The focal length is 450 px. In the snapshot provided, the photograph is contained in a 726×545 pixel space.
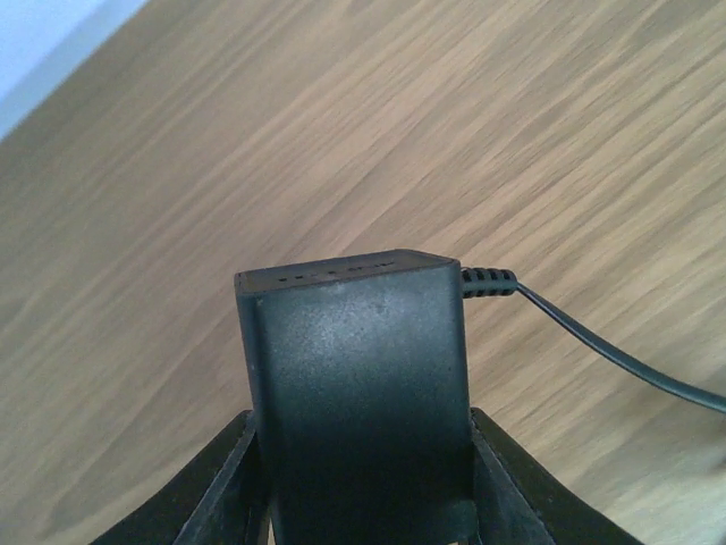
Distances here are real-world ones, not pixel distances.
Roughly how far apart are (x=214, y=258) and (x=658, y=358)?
136 mm

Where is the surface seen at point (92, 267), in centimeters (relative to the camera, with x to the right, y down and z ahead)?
(-9.5, -0.4, 15.6)

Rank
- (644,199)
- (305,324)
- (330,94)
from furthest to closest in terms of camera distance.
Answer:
(330,94)
(644,199)
(305,324)

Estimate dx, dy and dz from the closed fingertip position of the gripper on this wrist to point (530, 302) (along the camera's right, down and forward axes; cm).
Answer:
(4.8, -2.7, 3.4)

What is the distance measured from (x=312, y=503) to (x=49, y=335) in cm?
13.7

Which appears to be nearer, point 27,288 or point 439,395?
point 439,395

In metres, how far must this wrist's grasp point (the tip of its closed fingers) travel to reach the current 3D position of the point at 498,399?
0.051

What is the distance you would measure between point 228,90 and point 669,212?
14.4 centimetres

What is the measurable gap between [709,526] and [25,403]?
0.214 meters

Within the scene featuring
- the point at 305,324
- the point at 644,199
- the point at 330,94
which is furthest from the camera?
the point at 330,94

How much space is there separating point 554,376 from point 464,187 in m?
0.061

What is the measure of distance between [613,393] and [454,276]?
0.083 m

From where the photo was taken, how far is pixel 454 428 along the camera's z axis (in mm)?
73

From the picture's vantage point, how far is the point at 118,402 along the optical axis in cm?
14.9

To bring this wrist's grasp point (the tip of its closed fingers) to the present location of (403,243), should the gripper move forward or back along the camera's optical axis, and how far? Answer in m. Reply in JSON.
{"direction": "forward", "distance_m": 0.042}

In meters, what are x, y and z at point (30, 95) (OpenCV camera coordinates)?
(-0.128, -0.070, 0.170)

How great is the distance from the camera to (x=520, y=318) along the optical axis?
0.423 feet

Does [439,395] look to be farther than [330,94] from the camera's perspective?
No

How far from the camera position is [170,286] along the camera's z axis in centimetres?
15.0

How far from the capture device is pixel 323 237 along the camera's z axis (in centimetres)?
14.2

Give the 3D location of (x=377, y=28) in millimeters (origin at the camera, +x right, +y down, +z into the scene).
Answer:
(5, -82, 146)

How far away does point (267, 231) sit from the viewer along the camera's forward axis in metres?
0.146

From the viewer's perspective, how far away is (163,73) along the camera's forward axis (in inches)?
6.28

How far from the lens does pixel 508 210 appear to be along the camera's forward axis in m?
0.133

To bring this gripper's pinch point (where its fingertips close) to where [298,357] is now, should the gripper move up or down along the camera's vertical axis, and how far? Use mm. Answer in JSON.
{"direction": "up", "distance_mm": 23}

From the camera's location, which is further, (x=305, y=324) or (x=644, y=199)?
(x=644, y=199)

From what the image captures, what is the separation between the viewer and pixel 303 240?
143 millimetres
